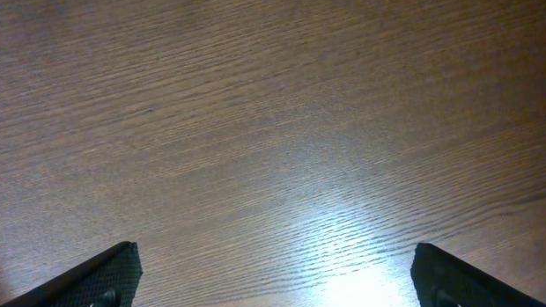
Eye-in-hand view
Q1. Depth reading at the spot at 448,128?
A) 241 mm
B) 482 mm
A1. A)

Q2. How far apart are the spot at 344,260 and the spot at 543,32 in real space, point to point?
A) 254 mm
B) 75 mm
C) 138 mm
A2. A)

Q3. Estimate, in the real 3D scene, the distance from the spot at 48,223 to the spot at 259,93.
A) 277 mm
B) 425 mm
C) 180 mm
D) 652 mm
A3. C)

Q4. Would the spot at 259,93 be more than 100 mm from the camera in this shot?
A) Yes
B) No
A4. A)

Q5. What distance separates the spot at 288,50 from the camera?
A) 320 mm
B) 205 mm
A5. B)

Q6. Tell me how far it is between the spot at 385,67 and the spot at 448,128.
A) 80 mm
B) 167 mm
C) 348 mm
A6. A)

